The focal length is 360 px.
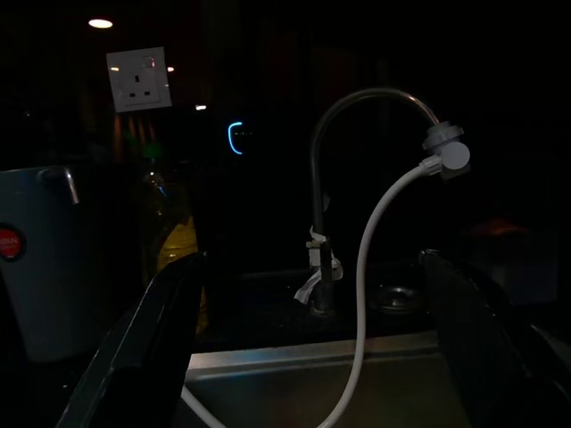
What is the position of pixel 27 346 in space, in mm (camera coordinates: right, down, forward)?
(-312, 170, 432)

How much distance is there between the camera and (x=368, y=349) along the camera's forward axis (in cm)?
44.3

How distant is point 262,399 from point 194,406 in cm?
8.0

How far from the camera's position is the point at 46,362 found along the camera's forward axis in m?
0.429

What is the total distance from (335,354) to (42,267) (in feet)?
1.186

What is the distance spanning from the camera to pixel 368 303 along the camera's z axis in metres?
0.493

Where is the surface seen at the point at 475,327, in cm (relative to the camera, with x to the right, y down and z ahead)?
(4.2, 2.6, 7.7)

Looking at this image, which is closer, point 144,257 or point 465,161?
point 465,161

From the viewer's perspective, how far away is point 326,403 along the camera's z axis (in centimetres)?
43.3

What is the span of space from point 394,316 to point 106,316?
0.375 metres

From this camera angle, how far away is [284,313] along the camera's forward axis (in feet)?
1.644

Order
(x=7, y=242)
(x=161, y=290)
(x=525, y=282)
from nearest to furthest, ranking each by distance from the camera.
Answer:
(x=161, y=290)
(x=7, y=242)
(x=525, y=282)

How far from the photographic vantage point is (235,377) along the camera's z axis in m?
0.432

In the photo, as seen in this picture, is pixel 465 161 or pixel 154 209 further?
pixel 154 209

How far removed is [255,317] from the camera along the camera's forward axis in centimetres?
49.9

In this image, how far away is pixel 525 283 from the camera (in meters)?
0.469

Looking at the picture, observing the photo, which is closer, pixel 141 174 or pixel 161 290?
pixel 161 290

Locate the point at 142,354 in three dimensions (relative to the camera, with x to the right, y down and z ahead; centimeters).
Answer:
(-2.5, 2.6, 6.3)

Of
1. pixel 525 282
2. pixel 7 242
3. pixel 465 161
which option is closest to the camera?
pixel 465 161

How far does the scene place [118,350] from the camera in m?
0.063

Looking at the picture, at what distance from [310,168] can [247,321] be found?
0.742ft

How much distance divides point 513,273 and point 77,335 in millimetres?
558

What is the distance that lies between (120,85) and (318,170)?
11.19 inches
